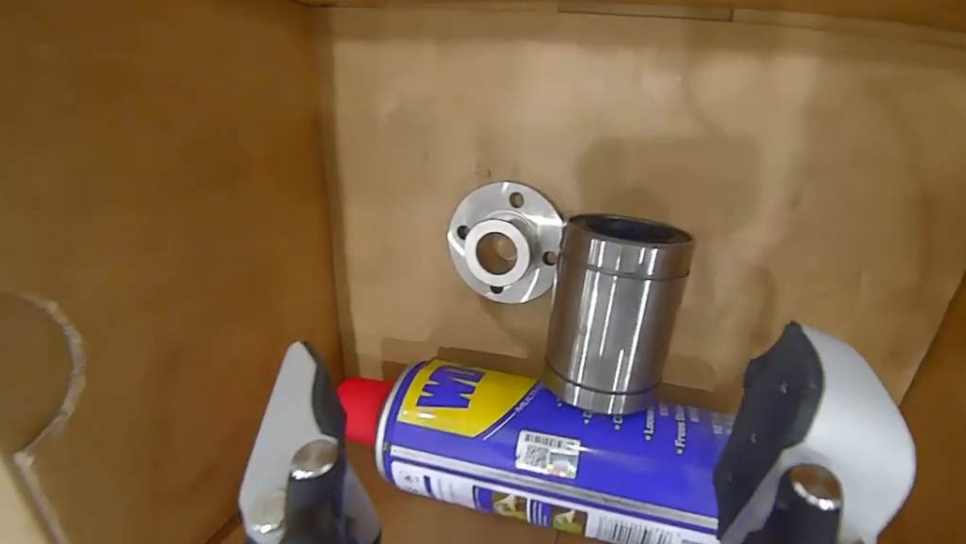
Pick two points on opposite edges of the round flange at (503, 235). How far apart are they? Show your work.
Physical size ≈ 5.5 cm
Edge pixels: (492, 301), (513, 181)
Size in pixels = √((513 − 492)² + (301 − 181)²) = 122 px
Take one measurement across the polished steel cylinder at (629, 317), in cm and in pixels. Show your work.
Physical size ≈ 4.7 cm
Edge pixels: (553, 304), (674, 326)
Size in pixels = √((674 − 553)² + (326 − 304)²) = 123 px
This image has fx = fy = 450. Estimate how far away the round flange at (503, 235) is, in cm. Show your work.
Depth = focal length × physical size / size in pixels = 450 × 5.5 / 122 = 20.3 cm
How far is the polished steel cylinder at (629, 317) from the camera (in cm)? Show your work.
Depth = focal length × physical size / size in pixels = 450 × 4.7 / 123 = 17.2 cm
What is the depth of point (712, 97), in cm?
16.7
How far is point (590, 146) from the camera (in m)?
0.18
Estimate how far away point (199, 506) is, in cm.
18.3
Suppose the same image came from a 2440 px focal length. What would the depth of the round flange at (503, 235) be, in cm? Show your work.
Depth = focal length × physical size / size in pixels = 2440 × 5.5 / 122 = 110.0 cm
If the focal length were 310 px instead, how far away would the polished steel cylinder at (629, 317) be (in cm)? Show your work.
Depth = focal length × physical size / size in pixels = 310 × 4.7 / 123 = 11.8 cm
